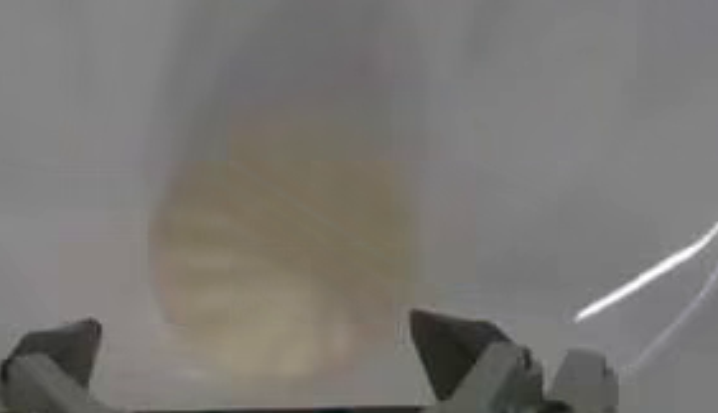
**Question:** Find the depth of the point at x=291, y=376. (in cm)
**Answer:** 28.1 cm

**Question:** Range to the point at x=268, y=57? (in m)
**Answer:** 0.268 m

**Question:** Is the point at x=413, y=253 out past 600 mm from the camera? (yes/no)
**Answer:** No

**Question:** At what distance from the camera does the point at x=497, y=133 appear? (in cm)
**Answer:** 28.9 cm

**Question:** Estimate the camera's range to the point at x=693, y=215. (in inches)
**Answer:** 11.8 in

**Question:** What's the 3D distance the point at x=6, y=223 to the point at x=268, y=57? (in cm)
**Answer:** 9.9 cm

